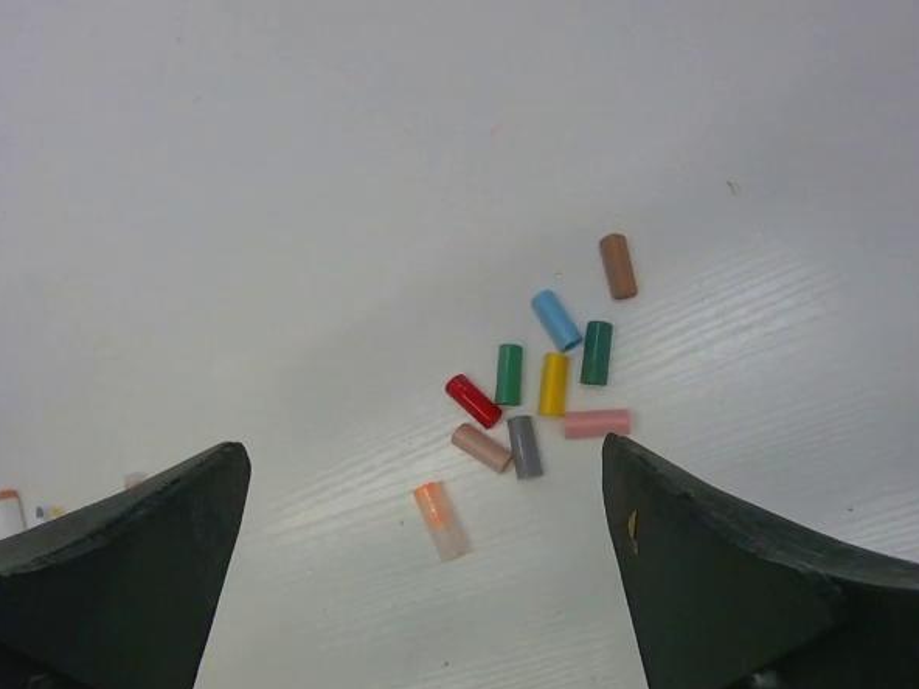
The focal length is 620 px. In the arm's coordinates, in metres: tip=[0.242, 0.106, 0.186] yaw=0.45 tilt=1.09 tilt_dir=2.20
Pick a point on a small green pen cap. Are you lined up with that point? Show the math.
Small green pen cap: at (593, 373)
Where the gripper would land, going straight down: (546, 474)
Offset right in the image: about 0.026 m
Offset up in the image: about 0.047 m
Image right, in the arm's axes = (cos(yaw), sin(yaw)) = (cos(0.45), sin(0.45)) = (0.900, 0.435)
Image up, in the arm's axes = (-sin(yaw), cos(yaw)) = (-0.435, 0.900)
Move = offset right * image right + offset up * image up = 0.026 * (0.900, 0.435) + 0.047 * (-0.435, 0.900) = (0.003, 0.054) m
Target = tip + move = (0.242, 0.106) + (0.003, 0.054) = (0.245, 0.160) m
Length of the move = sqrt(0.003^2 + 0.054^2) = 0.054 m
Lined up (within 0.02 m)? 0.054 >= 0.02, so no
